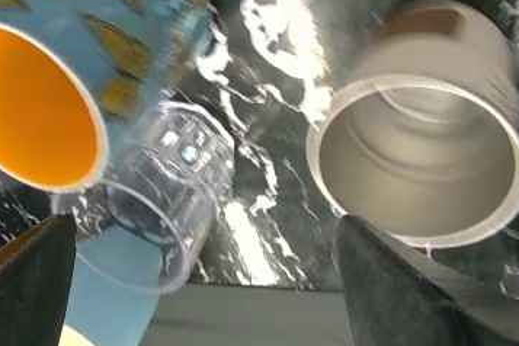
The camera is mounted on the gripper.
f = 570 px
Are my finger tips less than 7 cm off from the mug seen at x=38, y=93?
No.

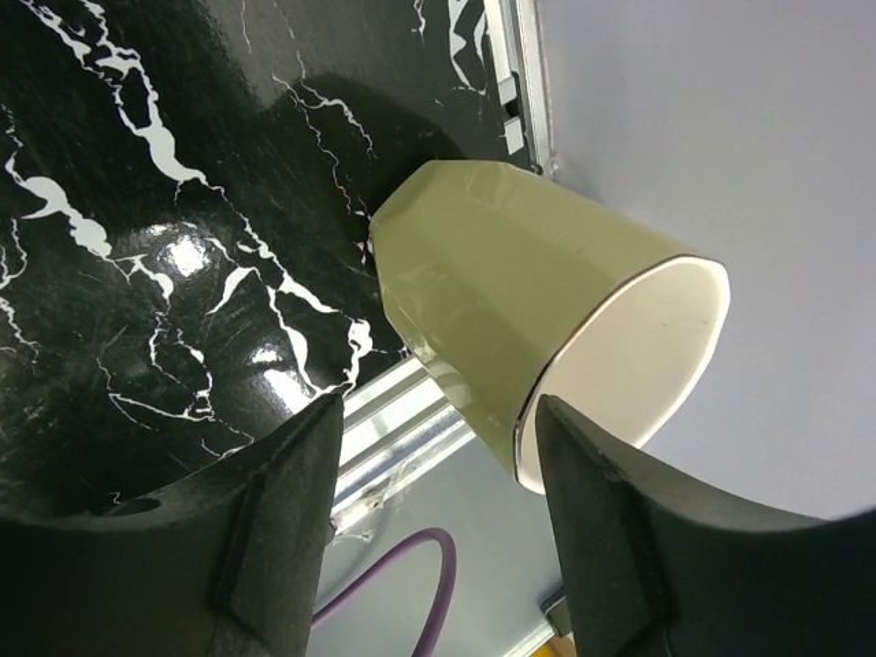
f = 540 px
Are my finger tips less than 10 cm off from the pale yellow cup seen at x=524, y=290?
Yes.

